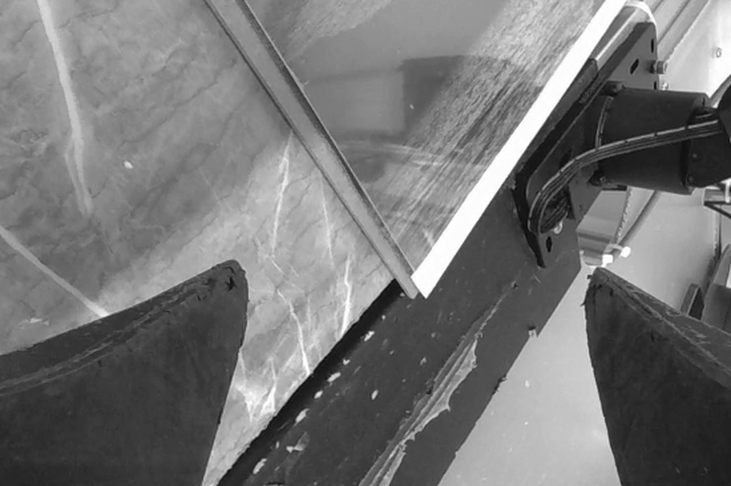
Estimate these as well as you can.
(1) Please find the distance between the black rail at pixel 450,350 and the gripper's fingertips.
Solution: It measures 15.7cm.
